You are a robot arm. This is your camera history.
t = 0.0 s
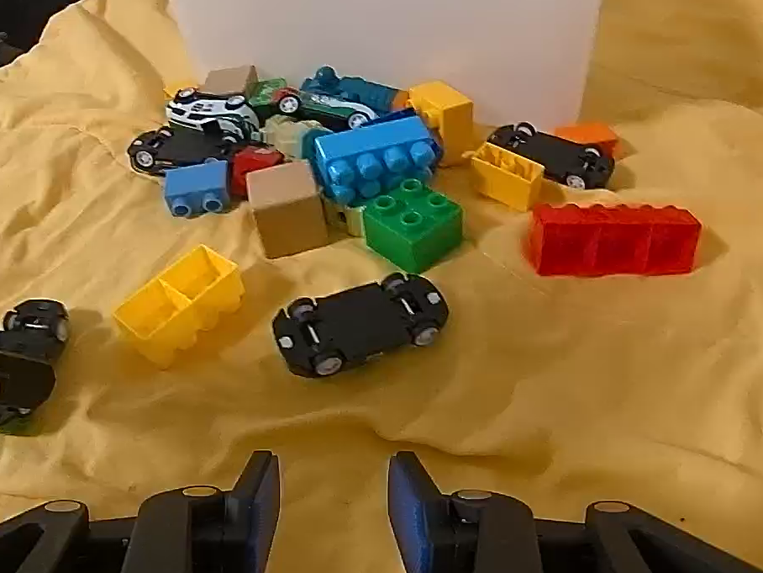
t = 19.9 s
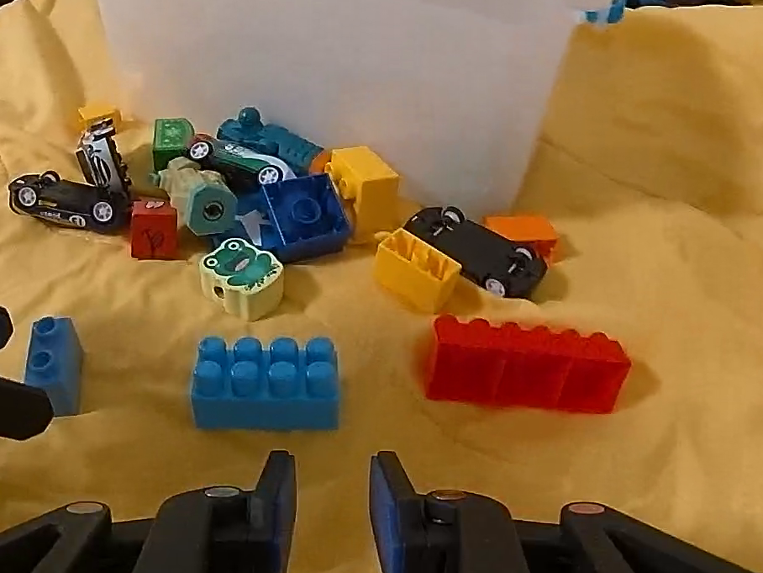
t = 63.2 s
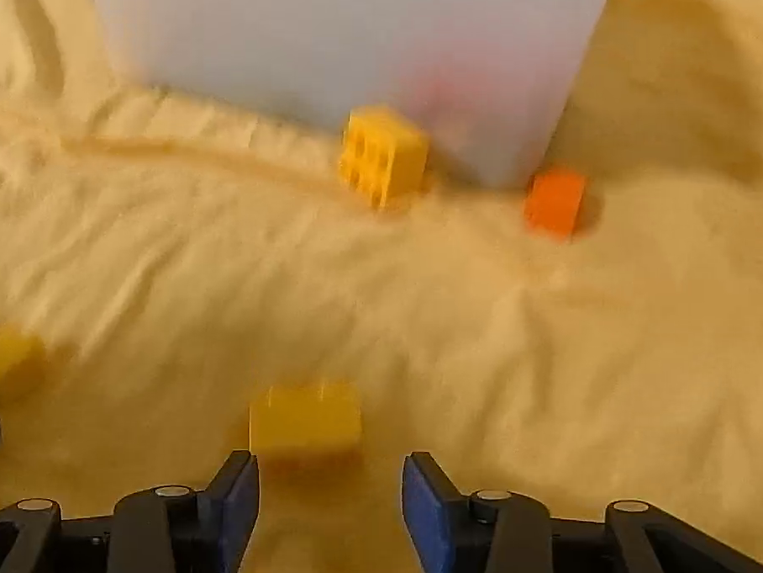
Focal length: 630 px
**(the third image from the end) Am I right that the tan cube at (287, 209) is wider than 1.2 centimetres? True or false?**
True.

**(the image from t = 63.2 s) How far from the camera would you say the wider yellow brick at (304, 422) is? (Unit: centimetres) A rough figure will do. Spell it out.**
Seventeen centimetres.

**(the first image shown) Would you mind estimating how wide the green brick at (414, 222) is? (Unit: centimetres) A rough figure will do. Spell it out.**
Four centimetres.

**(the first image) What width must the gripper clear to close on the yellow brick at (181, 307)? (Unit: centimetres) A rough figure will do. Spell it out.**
Three centimetres.

